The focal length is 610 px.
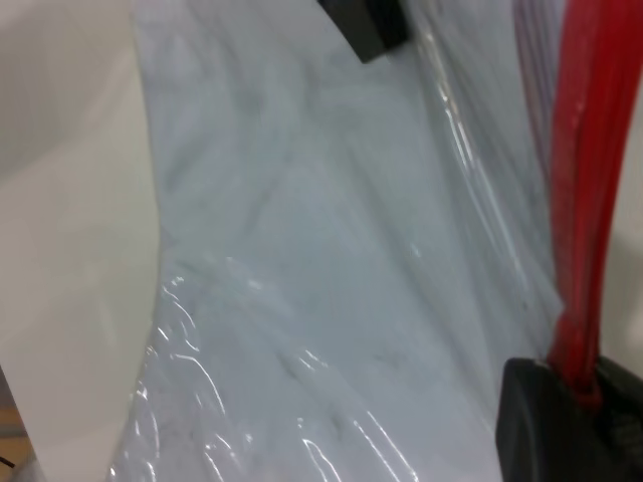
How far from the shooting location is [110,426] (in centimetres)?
31.5

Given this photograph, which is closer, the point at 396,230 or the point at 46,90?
the point at 396,230

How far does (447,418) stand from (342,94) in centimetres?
15.4

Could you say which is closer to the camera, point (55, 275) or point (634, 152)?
point (634, 152)

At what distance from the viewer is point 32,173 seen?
0.373 meters

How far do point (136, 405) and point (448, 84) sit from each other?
21.6 cm

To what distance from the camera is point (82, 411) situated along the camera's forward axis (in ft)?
1.066

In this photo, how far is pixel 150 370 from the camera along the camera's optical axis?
1.020 ft

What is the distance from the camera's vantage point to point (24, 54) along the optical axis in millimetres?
396

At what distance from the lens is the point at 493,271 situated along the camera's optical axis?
24.6 cm

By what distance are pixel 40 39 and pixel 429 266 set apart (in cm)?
29.4

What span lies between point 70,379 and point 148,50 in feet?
0.615

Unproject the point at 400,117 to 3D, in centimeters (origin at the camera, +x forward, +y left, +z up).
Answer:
(27.7, -3.8, 5.8)

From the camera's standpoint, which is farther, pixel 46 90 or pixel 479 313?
pixel 46 90

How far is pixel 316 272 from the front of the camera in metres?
0.281

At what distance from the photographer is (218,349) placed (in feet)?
0.970

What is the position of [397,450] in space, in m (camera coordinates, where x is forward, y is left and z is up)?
(0.251, -0.033, -0.083)

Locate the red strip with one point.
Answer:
(593, 150)
